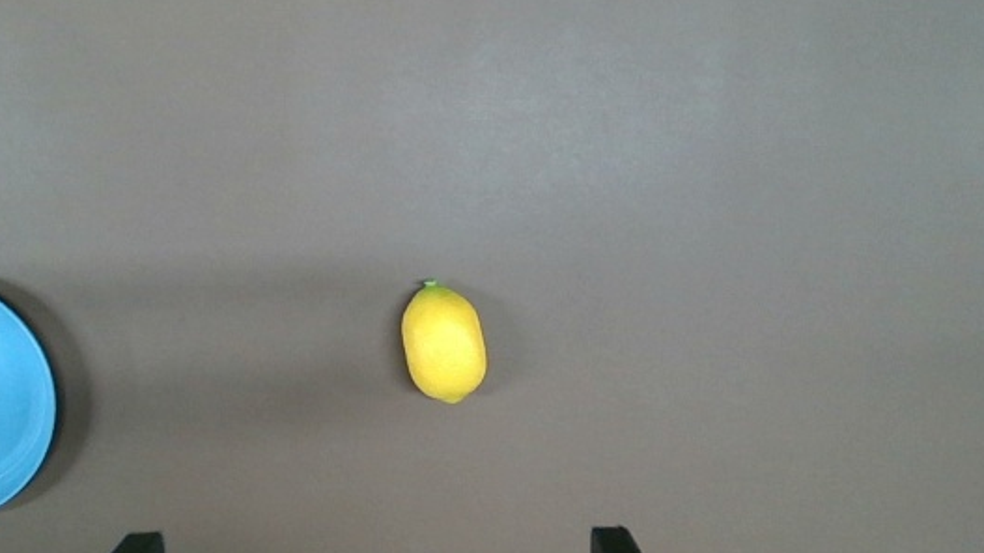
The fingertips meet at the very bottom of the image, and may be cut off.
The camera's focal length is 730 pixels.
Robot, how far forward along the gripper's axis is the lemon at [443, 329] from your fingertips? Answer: 0.362 m.
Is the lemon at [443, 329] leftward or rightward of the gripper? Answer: Right.
